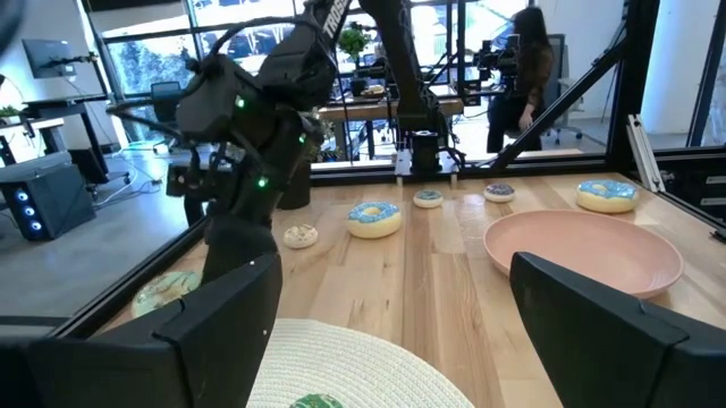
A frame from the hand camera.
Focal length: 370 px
depth separation point column 488, row 342 to point column 101, row 269 - 200.9 cm.
point column 78, row 102 camera distance - 365.1 cm.
point column 559, row 281 observed depth - 8.5 cm.
camera-to-point column 416, row 69 distance - 61.5 cm.
measured distance point column 416, row 69 to point column 652, row 311 - 60.2 cm.
point column 652, row 311 distance to camera - 7.0 cm.
direct distance point column 78, row 102–point column 488, row 342 - 462.7 cm.
distance between point column 101, row 269 and point column 559, row 281 - 286.1 cm.
